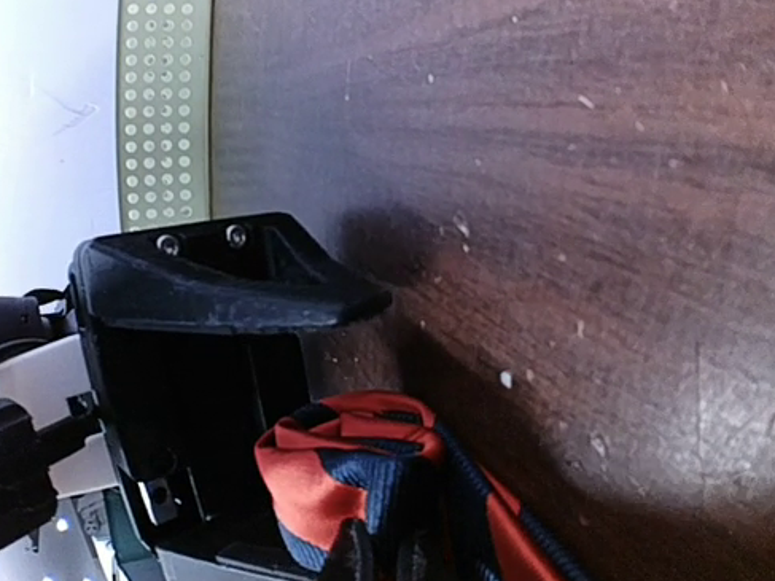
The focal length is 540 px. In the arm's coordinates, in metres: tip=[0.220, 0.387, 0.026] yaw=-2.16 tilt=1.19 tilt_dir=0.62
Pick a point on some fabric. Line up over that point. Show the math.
Fabric: at (373, 457)
Spot straight below the gripper: (467, 518)
Error right in the picture ~ 0.006 m, after correcting for the viewing angle (in raw pixels, the point is left of the landing spot)
Error up in the picture ~ 0.022 m
Picture right, in the arm's axes = (cos(yaw), sin(yaw)) = (cos(-2.16), sin(-2.16)) = (-0.556, -0.831)
Picture up, in the arm's axes = (-sin(yaw), cos(yaw)) = (0.831, -0.556)
Move = error right * picture right + error up * picture up = 0.006 * (-0.556, -0.831) + 0.022 * (0.831, -0.556) = (0.015, -0.017) m
New position = tip + move = (0.220, 0.387) + (0.015, -0.017) = (0.235, 0.370) m
Distance to move = sqrt(0.015**2 + (-0.017)**2) = 0.023 m
Lined up before the move (within 0.02 m)? 0.023 >= 0.02, so no
